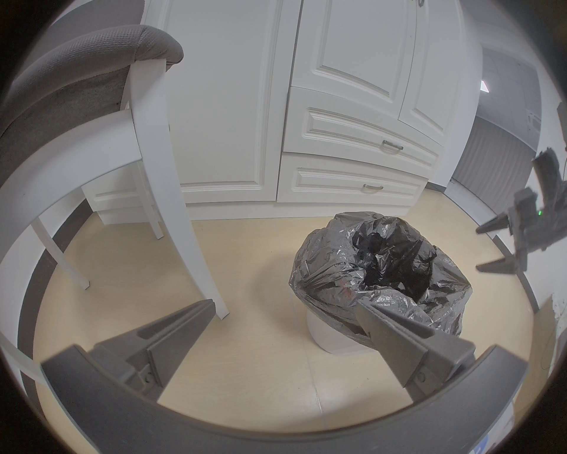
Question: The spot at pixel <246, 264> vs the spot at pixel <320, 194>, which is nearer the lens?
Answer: the spot at pixel <246, 264>

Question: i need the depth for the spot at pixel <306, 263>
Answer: ~18.2 cm

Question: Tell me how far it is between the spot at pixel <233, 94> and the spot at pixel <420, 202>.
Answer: ~146.7 cm

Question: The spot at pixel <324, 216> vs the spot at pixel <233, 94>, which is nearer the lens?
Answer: the spot at pixel <233, 94>

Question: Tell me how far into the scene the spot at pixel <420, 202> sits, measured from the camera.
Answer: ~100.6 cm

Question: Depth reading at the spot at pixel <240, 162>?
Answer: ~42.4 cm

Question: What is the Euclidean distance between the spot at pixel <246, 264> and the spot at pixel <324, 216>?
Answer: ~39.2 cm

